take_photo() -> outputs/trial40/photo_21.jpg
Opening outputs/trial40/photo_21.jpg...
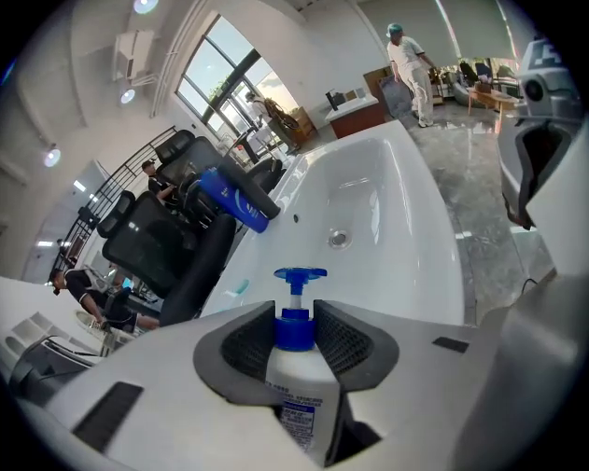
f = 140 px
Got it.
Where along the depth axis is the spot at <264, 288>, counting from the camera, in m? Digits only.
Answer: 0.256
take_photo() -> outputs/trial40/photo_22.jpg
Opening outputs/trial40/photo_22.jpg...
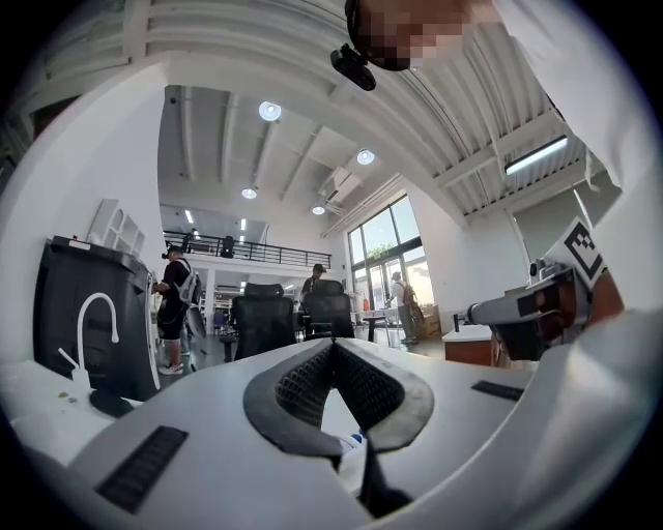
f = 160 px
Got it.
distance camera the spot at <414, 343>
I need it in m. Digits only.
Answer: 3.000
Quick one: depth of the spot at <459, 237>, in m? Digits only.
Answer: 3.203
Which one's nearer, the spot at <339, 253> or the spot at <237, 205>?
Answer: spot at <237, 205>
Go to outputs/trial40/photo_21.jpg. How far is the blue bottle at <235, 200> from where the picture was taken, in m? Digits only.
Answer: 0.298
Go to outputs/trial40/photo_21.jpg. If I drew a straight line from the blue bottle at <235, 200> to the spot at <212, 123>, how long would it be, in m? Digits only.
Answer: 5.799
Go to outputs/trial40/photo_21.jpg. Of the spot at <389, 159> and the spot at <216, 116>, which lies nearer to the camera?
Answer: spot at <389, 159>
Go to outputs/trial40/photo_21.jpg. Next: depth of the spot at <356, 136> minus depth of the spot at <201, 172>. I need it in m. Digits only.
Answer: -0.530
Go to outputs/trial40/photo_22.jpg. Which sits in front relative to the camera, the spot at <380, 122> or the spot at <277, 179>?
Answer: spot at <380, 122>
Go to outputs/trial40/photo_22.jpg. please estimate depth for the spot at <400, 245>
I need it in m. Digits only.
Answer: 4.875
